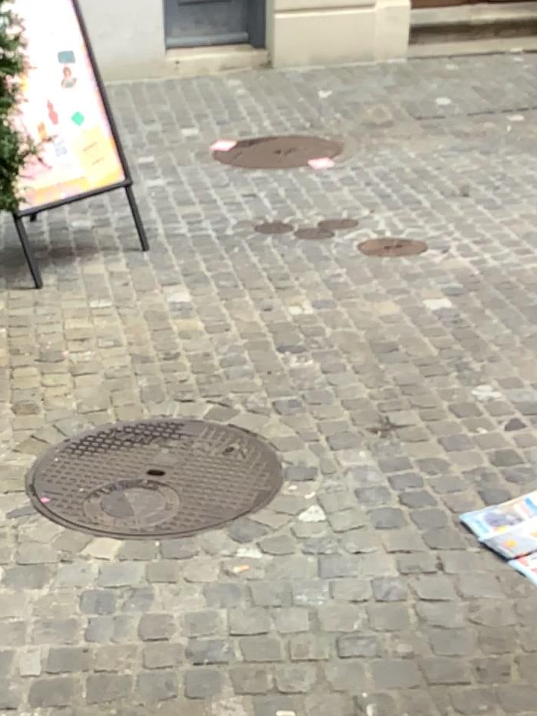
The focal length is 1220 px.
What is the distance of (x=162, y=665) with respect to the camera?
8.56 ft

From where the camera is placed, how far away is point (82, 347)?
4.26 meters

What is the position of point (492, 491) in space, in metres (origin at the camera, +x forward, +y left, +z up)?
(3.28, -0.60, -0.36)

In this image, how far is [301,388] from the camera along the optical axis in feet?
12.9

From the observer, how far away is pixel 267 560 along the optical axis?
2984mm

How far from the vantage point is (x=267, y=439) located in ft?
11.8

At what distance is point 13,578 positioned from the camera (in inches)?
115

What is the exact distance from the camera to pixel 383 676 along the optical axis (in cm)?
258

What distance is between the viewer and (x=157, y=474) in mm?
3394

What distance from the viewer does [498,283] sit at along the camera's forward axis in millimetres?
4760
